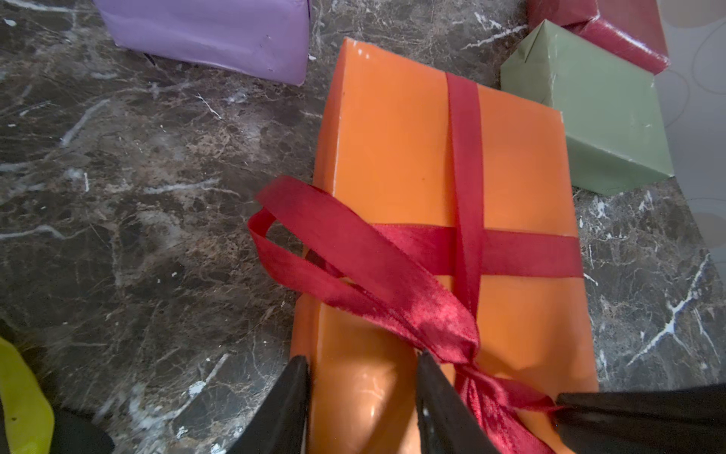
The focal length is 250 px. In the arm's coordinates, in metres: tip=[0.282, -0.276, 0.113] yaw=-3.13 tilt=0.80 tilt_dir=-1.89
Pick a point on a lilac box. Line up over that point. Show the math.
Lilac box: pixel (248, 36)
Spot straight below the gripper: (359, 370)
Gap right in the picture ≈ -0.064 m
Gap up in the picture ≈ 0.196 m
Picture right, in the arm's axes = (cos(yaw), sin(yaw)) = (cos(-3.13), sin(-3.13)) = (-1.000, -0.012)
Picture up, in the arm's axes = (-sin(yaw), cos(yaw)) = (0.012, -1.000)
Move = gap right × picture right + gap up × picture up = -0.064 × (-1.000, -0.012) + 0.196 × (0.012, -1.000) = (0.066, -0.195) m
Goal = tip + move = (0.282, -0.276) + (0.066, -0.195) = (0.348, -0.471) m
Distance to move = √(0.066² + (-0.195)²) = 0.206 m
Already lined up (within 0.02 m)? 0.206 ≥ 0.02, so no
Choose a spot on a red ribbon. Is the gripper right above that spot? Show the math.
Red ribbon: pixel (391, 259)
Spot straight below the gripper: (359, 370)
Gap right in the picture ≈ 0.006 m
Gap up in the picture ≈ 0.037 m
Picture right, in the arm's axes = (cos(yaw), sin(yaw)) = (cos(-3.13), sin(-3.13)) = (-1.000, -0.012)
Picture up, in the arm's axes = (-sin(yaw), cos(yaw)) = (0.012, -1.000)
Move = gap right × picture right + gap up × picture up = 0.006 × (-1.000, -0.012) + 0.037 × (0.012, -1.000) = (-0.006, -0.037) m
Goal = tip + move = (0.282, -0.276) + (-0.006, -0.037) = (0.276, -0.313) m
Distance to move = √((-0.006)² + (-0.037)²) = 0.037 m
Lined up (within 0.02 m)? 0.037 ≥ 0.02, so no
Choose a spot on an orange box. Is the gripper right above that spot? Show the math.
Orange box: pixel (384, 166)
Spot straight below the gripper: (359, 370)
Gap right in the picture ≈ 0.009 m
Gap up in the picture ≈ 0.077 m
Picture right, in the arm's axes = (cos(yaw), sin(yaw)) = (cos(-3.13), sin(-3.13)) = (-1.000, -0.012)
Picture up, in the arm's axes = (-sin(yaw), cos(yaw)) = (0.012, -1.000)
Move = gap right × picture right + gap up × picture up = 0.009 × (-1.000, -0.012) + 0.077 × (0.012, -1.000) = (-0.008, -0.077) m
Goal = tip + move = (0.282, -0.276) + (-0.008, -0.077) = (0.274, -0.353) m
Distance to move = √((-0.008)² + (-0.077)²) = 0.077 m
Lined up (within 0.02 m)? 0.077 ≥ 0.02, so no
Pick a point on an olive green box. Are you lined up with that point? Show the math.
Olive green box: pixel (558, 70)
Spot straight below the gripper: (359, 370)
Gap right in the picture ≈ 0.219 m
Gap up in the picture ≈ 0.229 m
Picture right, in the arm's axes = (cos(yaw), sin(yaw)) = (cos(-3.13), sin(-3.13)) = (-1.000, -0.012)
Picture up, in the arm's axes = (-sin(yaw), cos(yaw)) = (0.012, -1.000)
Move = gap right × picture right + gap up × picture up = 0.219 × (-1.000, -0.012) + 0.229 × (0.012, -1.000) = (-0.216, -0.232) m
Goal = tip + move = (0.282, -0.276) + (-0.216, -0.232) = (0.066, -0.508) m
Distance to move = √((-0.216)² + (-0.232)²) = 0.317 m
Lined up (within 0.02 m)? 0.317 ≥ 0.02, so no
